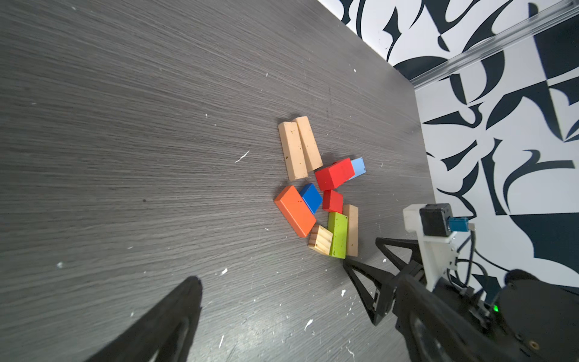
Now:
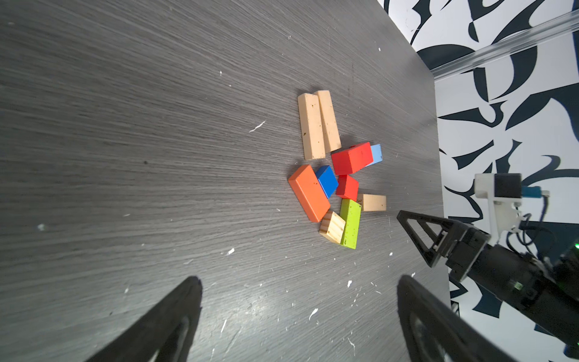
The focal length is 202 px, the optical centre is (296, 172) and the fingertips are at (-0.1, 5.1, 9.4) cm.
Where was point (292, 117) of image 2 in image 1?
[274, 144]
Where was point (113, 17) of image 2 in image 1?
[113, 85]
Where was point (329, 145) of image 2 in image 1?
[311, 164]
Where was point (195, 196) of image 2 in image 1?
[189, 225]
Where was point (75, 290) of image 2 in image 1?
[89, 317]
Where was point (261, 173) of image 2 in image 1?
[248, 197]
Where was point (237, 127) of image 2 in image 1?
[223, 160]
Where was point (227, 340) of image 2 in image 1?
[225, 355]
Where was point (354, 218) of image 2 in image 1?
[341, 229]
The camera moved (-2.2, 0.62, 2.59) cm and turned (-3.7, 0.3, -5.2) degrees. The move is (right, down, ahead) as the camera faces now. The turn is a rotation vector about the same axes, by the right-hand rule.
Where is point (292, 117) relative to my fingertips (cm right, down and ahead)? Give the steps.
Same point in image 1: (274, 144)
Lens distortion: small
Without the rotation = (274, 144) rotated by (3.7, -0.3, 5.2) degrees = (276, 129)
Shift in x = 276 - 292 = -16 px
Pixels from centre = 276 - 296 = -20 px
Depth = (focal length × move right - pixels from centre × move ahead) / shift = (202 × (-2.2) - (-20) × 2.59) / (-16) = (-444.4 - (-51.8)) / (-16) = -392.6 / (-16) = 24.5 cm
Right of the camera ≈ -0.5 cm
Down from the camera ≈ -6.2 cm
From the fingertips = (right, down, depth) - fingertips = (-0.5, -6.2, 24.5) - (-0.1, 5.1, 9.4) = (-0.4, -11.3, 15.1) cm
Between the fingers? no
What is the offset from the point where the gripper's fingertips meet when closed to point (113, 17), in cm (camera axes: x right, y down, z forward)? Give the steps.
Same point in image 1: (113, 85)
Lens distortion: small, but non-square pixels can throw off triangulation
Estimated depth ≈ 14.1 cm
Right of the camera ≈ -12.9 cm
Down from the camera ≈ -10.1 cm
From the fingertips = (right, down, depth) - fingertips = (-12.9, -10.1, 14.1) - (-0.1, 5.1, 9.4) = (-12.8, -15.2, 4.7) cm
Between the fingers? no
